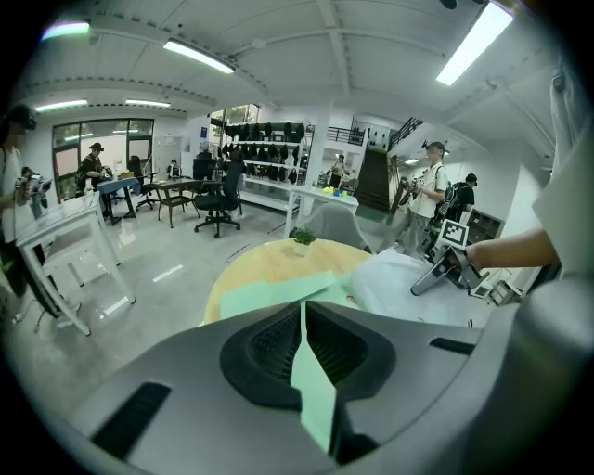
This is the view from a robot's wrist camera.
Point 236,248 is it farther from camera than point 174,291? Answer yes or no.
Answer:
yes
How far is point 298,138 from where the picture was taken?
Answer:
7.3 ft
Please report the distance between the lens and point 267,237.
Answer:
6.6 ft
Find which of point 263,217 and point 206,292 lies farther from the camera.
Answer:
point 263,217
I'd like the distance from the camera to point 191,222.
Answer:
6.5 ft
